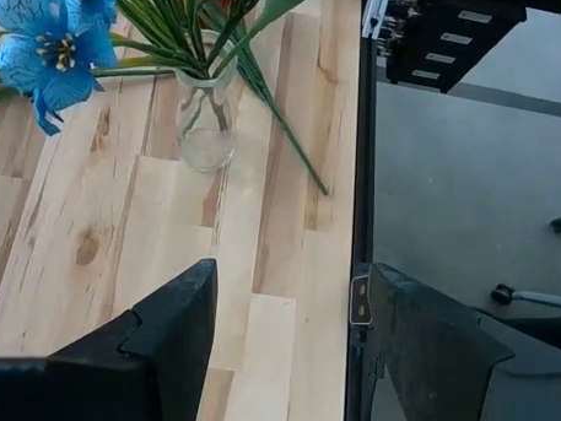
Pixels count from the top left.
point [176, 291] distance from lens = 8 centimetres
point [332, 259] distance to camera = 39 centimetres
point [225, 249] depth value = 38 centimetres
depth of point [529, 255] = 141 centimetres
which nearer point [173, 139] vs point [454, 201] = Point [173, 139]
